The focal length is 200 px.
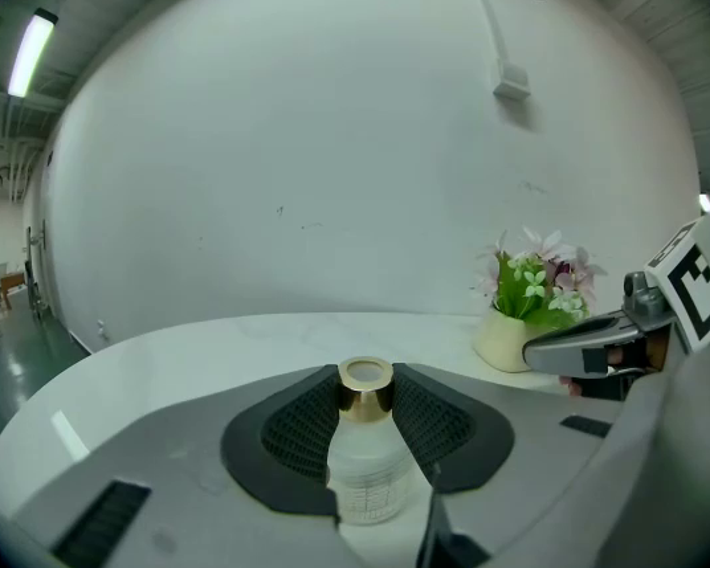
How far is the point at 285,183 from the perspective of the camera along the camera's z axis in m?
0.388

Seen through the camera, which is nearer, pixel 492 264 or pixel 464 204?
pixel 492 264

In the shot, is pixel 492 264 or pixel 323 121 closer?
pixel 492 264

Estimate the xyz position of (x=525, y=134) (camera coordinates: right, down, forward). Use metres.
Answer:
(0.397, -0.341, 0.302)

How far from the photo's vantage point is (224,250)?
44.1 cm

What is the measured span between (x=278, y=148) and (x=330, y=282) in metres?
0.322

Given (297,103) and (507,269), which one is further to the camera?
(297,103)

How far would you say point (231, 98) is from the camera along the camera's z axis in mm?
341

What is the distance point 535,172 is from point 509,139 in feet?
0.328

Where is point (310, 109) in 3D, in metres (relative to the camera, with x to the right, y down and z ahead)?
(-0.100, -0.380, 0.341)

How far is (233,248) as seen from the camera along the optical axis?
1.433ft

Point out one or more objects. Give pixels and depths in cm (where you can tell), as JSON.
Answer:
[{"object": "gold collar", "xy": [366, 388], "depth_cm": 9.8}, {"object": "small clear bottle", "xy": [366, 460]}]

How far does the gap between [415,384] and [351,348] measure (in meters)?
0.224

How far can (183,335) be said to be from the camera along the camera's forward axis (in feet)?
0.900

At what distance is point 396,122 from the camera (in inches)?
13.17

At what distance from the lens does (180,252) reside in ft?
1.501

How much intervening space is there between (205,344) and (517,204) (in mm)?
654

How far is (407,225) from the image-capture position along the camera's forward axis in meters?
0.388
